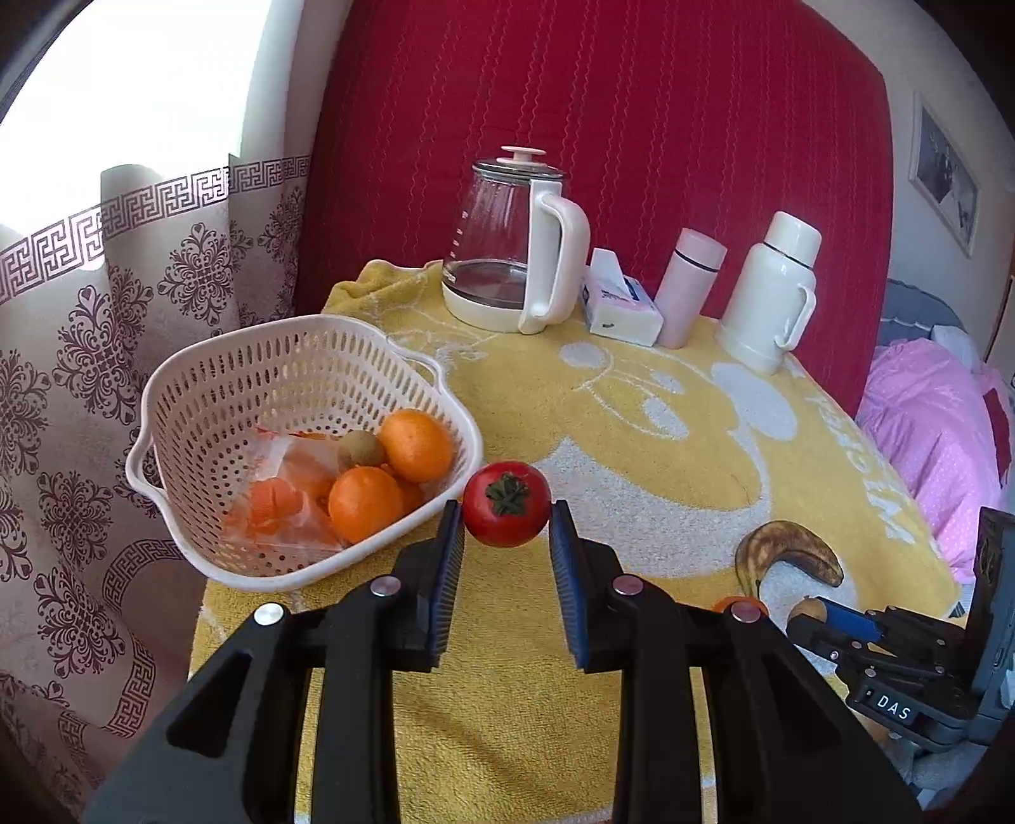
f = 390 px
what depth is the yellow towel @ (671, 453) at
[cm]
31.9 cm

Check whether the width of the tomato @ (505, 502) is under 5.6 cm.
yes

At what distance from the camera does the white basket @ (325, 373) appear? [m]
0.259 m

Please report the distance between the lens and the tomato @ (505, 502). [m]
0.108 m

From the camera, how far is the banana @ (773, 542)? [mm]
222 mm

